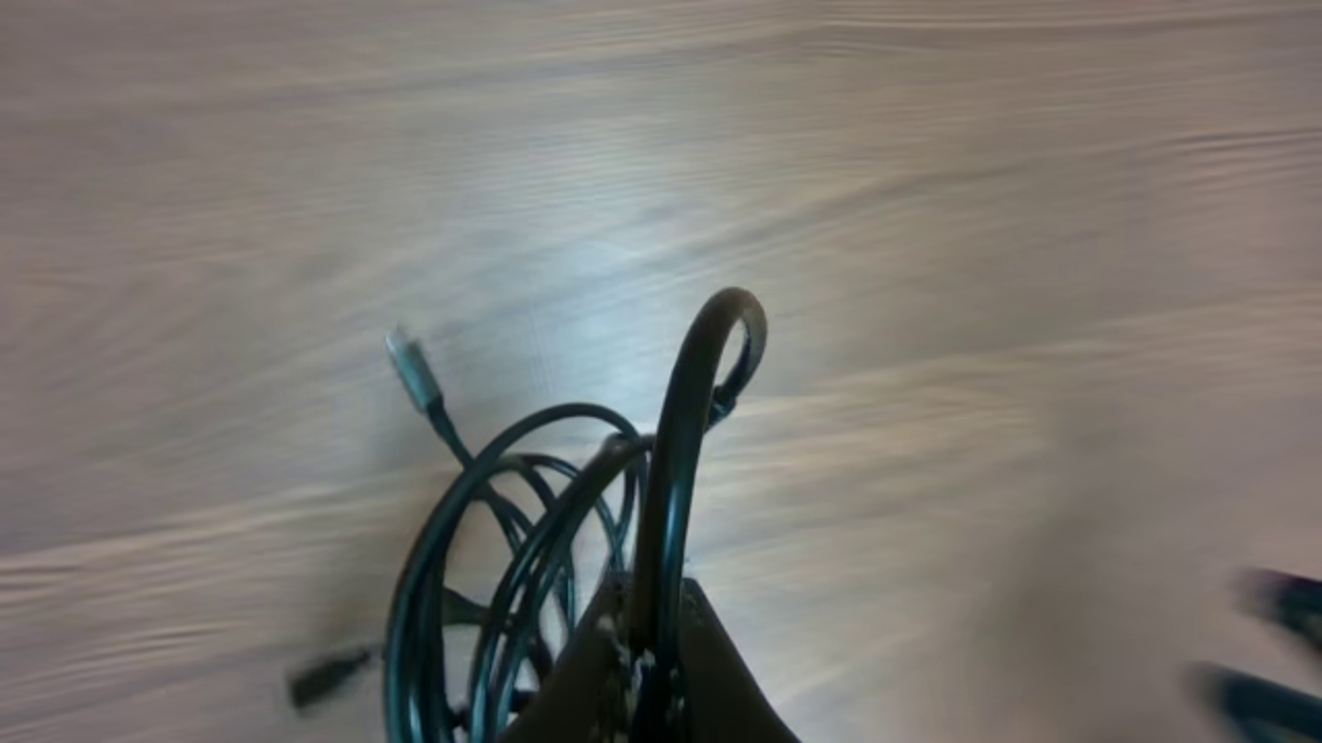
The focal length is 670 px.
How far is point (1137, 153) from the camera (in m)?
0.462
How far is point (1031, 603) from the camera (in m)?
0.429
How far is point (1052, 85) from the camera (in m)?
0.451
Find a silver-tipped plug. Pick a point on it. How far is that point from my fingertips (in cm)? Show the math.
Where the fingertips would meet: pixel (656, 609), depth ≈ 9.5 cm
Silver-tipped plug: pixel (401, 343), depth ≈ 36.1 cm
Ahead = object depth − fingertip depth = 36.1 − 9.5 = 26.6 cm
Right of the fingertips ≈ -14.0 cm
Down from the fingertips ≈ -4.9 cm
Total distance = √(ahead² + right² + down²) = √(26.6² + (-14.0)² + (-4.9)²) = 30.5 cm
